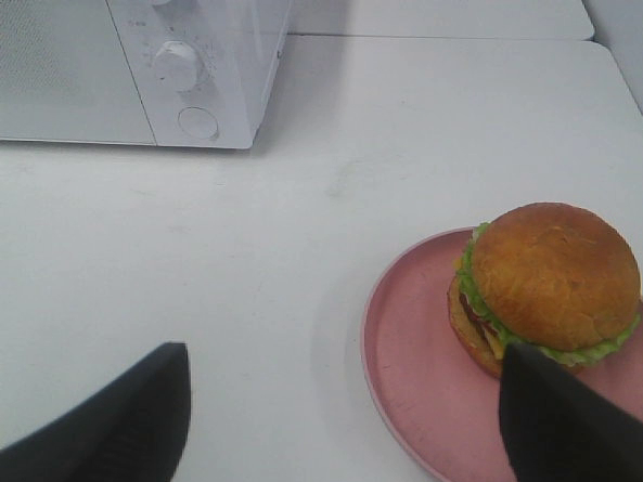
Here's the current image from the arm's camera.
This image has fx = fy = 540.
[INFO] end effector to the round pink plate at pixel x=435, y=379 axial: 8 inches
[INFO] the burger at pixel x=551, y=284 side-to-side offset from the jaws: right: 5 inches
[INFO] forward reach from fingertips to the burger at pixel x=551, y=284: 7 inches
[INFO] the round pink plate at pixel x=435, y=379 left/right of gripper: right
